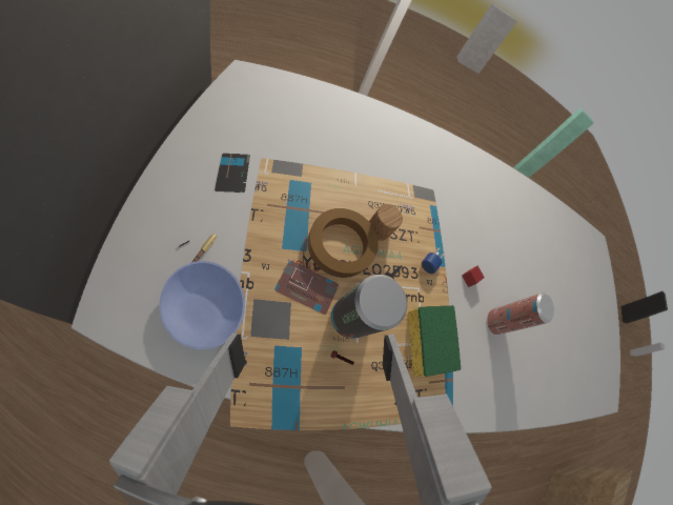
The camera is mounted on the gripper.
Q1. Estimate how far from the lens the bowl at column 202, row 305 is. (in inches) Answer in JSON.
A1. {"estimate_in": 14.5}

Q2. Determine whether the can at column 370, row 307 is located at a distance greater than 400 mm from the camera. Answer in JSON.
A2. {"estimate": false}

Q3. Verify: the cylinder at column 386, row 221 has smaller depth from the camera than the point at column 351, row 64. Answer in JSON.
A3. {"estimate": true}

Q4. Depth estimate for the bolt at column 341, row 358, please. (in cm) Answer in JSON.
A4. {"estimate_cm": 38.8}

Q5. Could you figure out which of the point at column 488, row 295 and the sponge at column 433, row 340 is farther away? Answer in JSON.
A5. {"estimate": "point at column 488, row 295"}

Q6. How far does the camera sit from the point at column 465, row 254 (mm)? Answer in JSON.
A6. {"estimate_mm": 530}

